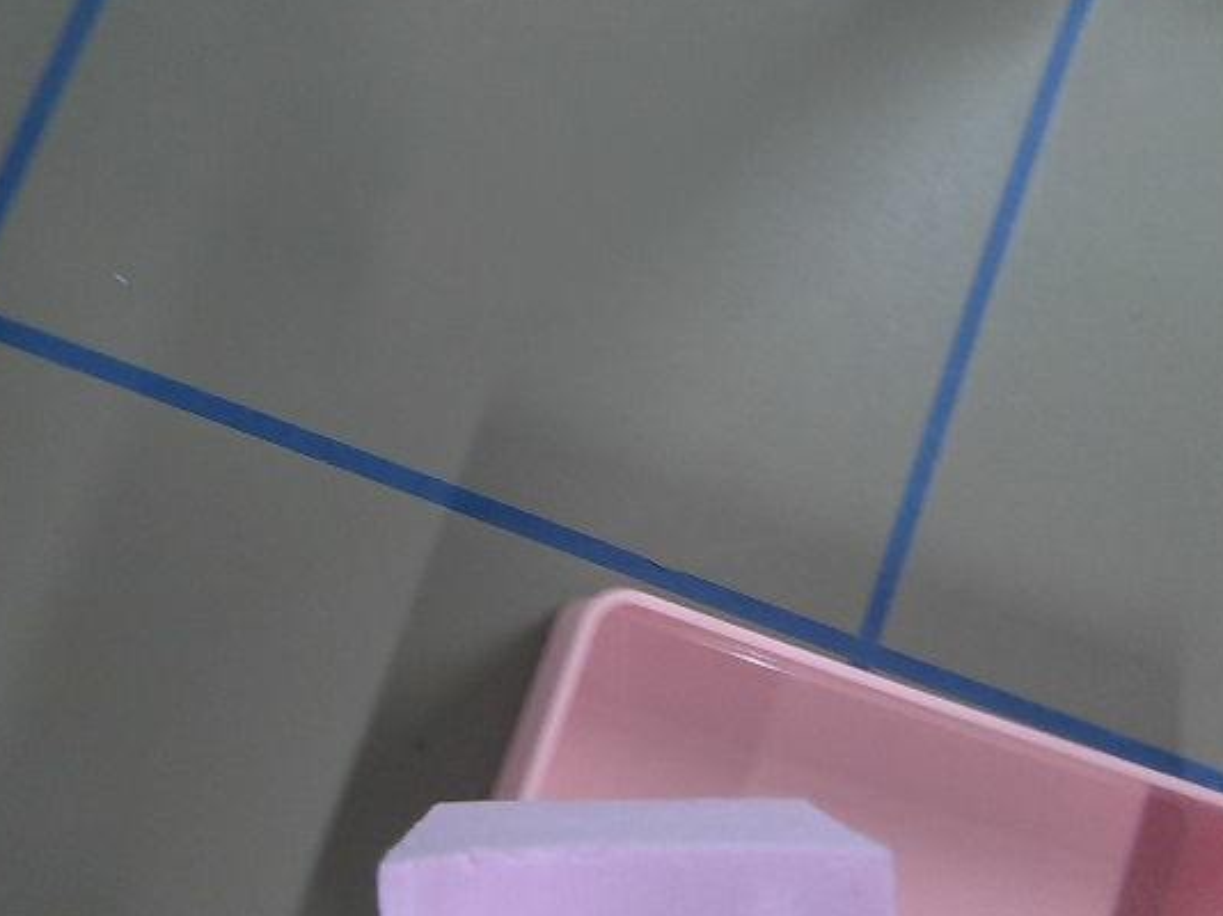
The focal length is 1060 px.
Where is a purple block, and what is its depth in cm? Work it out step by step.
Pixel: (747, 894)
Opposite edges: (381, 897), (892, 897)
Size in the image = 892 - 381 = 511 px
Actual size ≈ 6.1 cm
Depth = focal length * actual size / size in the image = 1060 * 6.1 / 511 = 12.7 cm
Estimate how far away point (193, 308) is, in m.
0.431
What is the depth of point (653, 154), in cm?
46.1
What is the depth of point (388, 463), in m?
0.439
